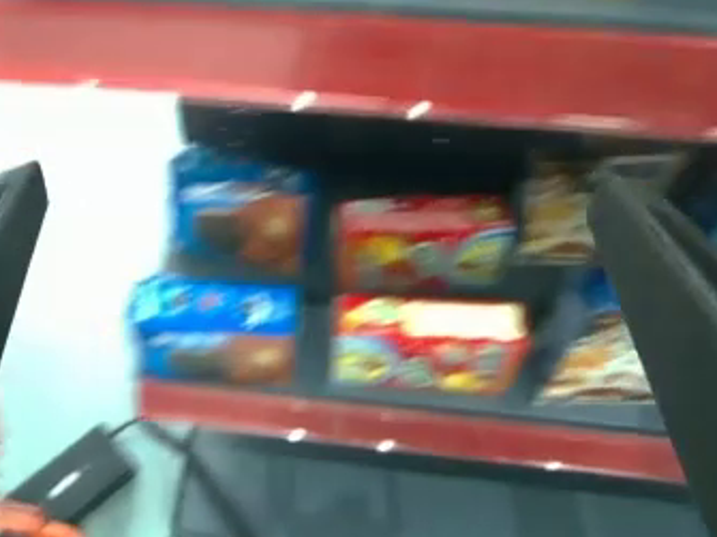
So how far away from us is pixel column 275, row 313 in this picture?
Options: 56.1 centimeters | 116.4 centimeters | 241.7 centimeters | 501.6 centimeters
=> 56.1 centimeters
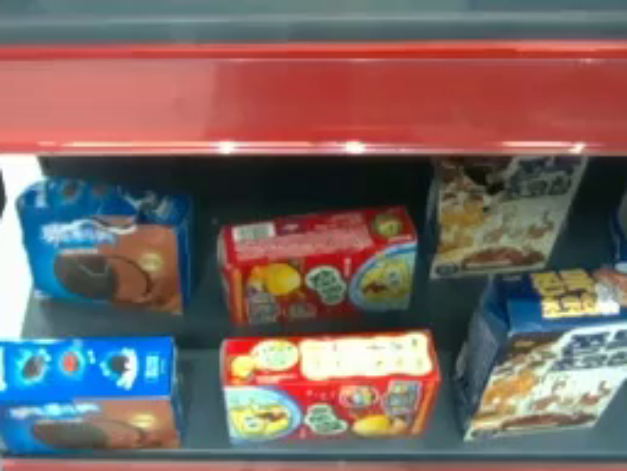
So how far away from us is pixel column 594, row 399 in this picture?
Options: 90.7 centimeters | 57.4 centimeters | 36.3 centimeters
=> 57.4 centimeters
